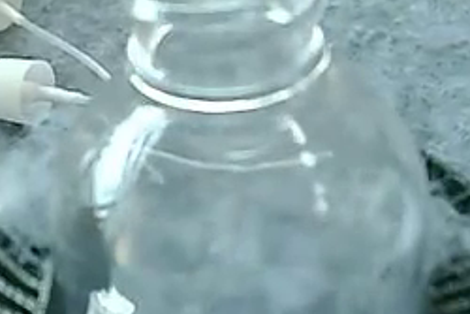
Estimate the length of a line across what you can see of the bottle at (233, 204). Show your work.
Physical size ≈ 4.8 cm
Edge pixels: (59, 204), (429, 204)
Apparent size = 429 − 59 = 370 px
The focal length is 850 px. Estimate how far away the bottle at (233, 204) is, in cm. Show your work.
Depth = focal length × physical size ÷ apparent size = 850 × 4.8 ÷ 370 = 11.0 cm
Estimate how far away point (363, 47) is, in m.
0.295
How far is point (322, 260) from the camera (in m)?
0.105
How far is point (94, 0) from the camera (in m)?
0.347
